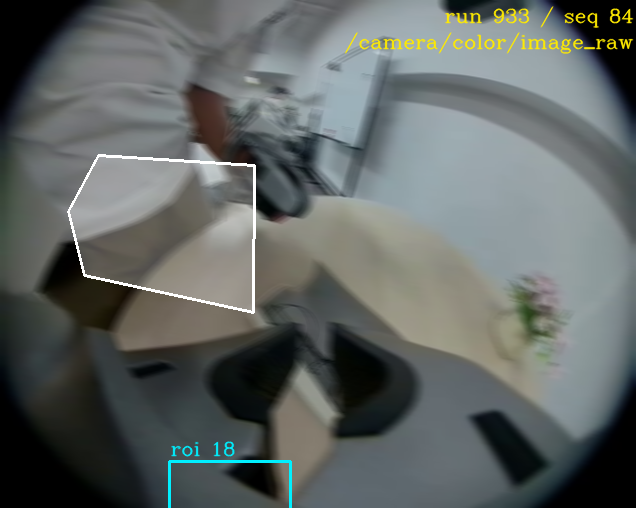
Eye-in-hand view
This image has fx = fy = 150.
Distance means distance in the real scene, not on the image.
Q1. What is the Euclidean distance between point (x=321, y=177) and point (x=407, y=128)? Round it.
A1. 164 cm.

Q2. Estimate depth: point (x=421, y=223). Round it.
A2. 45 cm.

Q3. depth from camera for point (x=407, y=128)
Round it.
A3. 83 cm.

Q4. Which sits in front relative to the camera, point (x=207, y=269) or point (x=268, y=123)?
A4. Point (x=268, y=123).

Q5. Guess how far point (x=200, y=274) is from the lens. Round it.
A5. 19 cm.

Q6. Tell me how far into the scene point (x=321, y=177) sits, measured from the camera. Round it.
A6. 232 cm.

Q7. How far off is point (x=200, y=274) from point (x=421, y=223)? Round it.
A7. 61 cm.

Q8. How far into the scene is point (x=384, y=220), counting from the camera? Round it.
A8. 41 cm.

